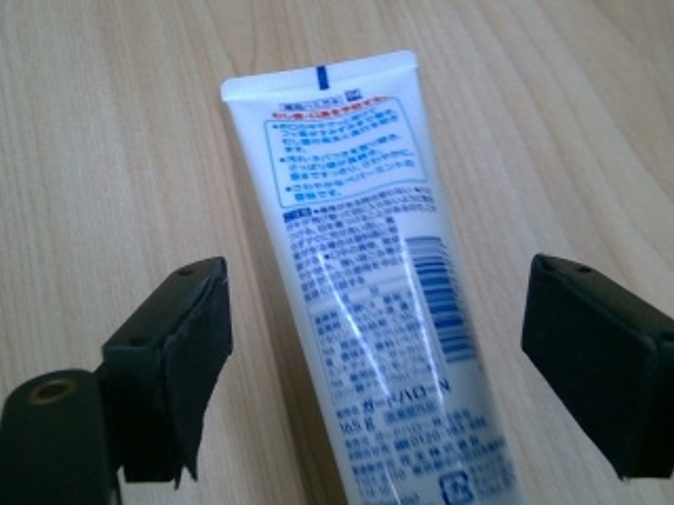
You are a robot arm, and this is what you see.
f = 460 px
Question: Let me know the depth of the tabletop at column 20, row 127.
A: 14.2 cm
B: 8.5 cm
C: 23.7 cm
Answer: A

Question: Is distance camera to the white tube at column 367, row 285 smaller than 7 cm?
A: Yes
B: No
Answer: B

Question: Depth reading at point column 295, row 472?
A: 8.3 cm
B: 12.7 cm
Answer: B

Question: From the white tube at column 367, row 285, how far is the tabletop at column 20, row 127?
A: 7.2 cm
B: 11.9 cm
Answer: B

Question: Could you estimate how far point column 517, row 110 is from the camera?
A: 29.1 cm
B: 15.2 cm
Answer: B

Question: Point column 487, row 285 and point column 517, row 110: distance?
A: 1.4 cm
B: 6.0 cm
C: 12.6 cm
D: 2.9 cm
Answer: B

Question: Estimate how far from the lens point column 487, row 285 is.
A: 7.0 cm
B: 14.1 cm
Answer: B

Question: I'm wondering how far point column 91, row 116 is from point column 53, row 194.
A: 5.4 cm
B: 1.4 cm
C: 2.7 cm
Answer: C

